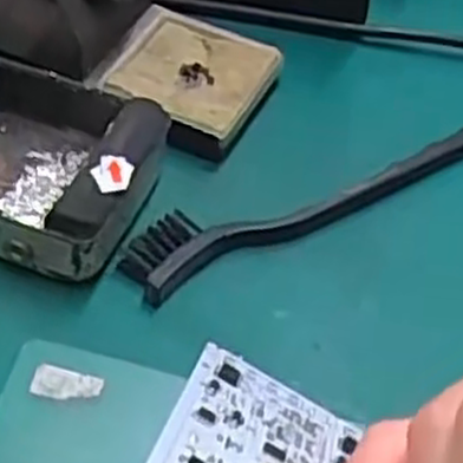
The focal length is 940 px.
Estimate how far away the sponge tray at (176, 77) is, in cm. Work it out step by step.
Endpoints: (130, 30), (252, 114)
Physical size ≈ 6.8 cm
Size in the image = √((252 − 130)² + (114 − 30)²) = 148 px
Distance = focal length × physical size ÷ size in the image = 940 × 6.8 ÷ 148 = 43.2 cm
